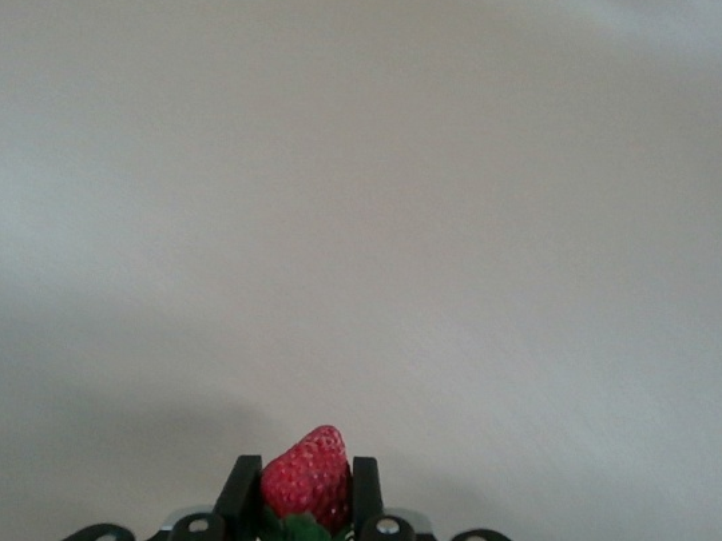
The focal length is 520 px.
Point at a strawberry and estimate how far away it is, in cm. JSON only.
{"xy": [305, 485], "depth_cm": 13.4}
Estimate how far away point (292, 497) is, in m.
0.133
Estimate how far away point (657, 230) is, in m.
0.275
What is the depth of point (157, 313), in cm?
25.5
